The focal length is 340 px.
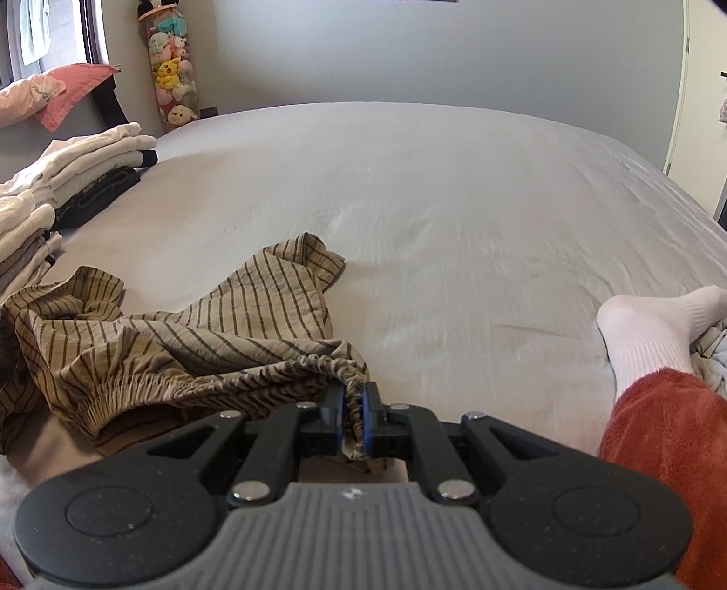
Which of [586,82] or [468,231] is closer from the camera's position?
[468,231]

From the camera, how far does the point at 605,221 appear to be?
1.450ft

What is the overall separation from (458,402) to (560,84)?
6.610 ft

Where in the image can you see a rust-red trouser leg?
[663,454]

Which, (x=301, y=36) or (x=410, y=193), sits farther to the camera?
(x=301, y=36)

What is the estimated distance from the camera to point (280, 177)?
1.840 feet

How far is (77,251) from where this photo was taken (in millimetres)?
440

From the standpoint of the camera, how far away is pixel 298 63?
166.8 centimetres

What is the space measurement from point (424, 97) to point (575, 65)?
932 mm

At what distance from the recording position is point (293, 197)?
0.49 metres

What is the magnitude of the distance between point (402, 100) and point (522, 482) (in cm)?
202.7

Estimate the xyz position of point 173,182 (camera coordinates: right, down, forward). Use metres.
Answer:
(-0.383, -0.232, 0.603)

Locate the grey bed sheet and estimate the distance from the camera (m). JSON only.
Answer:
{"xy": [454, 203], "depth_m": 0.464}

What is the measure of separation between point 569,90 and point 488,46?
51.5cm

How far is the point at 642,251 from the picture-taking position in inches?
15.15

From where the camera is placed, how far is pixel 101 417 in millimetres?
154

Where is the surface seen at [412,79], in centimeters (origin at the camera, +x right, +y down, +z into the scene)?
(27.8, -118.9, 162.9)

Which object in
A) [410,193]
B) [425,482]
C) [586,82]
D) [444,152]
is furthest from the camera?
[586,82]

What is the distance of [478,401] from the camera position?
9.33 inches
